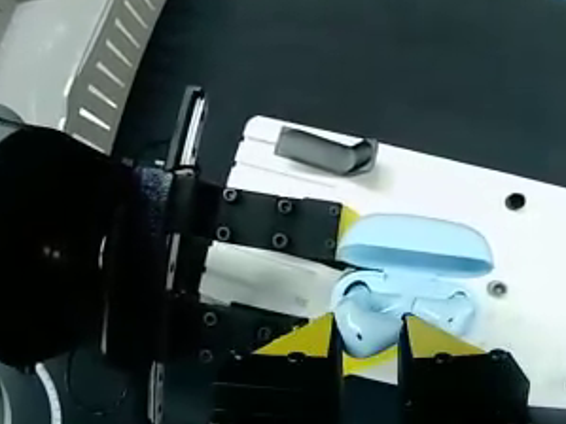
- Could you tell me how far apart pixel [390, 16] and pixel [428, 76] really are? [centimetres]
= 6.5
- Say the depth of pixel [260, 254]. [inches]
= 11.0
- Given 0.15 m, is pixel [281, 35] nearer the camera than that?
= no
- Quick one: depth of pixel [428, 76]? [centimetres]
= 27.3
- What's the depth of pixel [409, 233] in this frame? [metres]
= 0.114
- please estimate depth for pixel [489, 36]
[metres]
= 0.263
